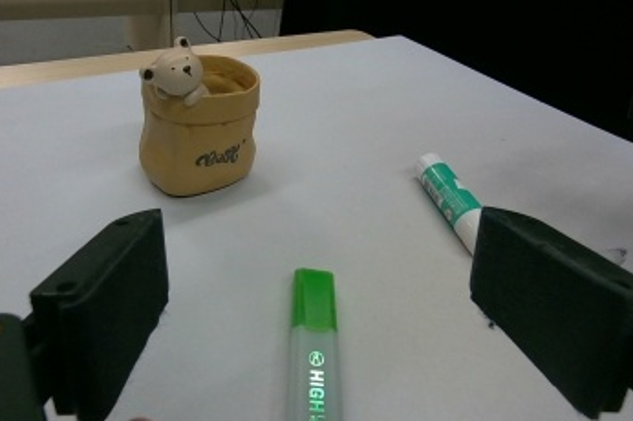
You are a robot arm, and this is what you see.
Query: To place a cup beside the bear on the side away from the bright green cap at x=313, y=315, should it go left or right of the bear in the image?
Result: left
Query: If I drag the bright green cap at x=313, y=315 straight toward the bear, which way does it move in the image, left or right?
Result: left
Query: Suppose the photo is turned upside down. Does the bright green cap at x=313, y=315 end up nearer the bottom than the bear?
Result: no
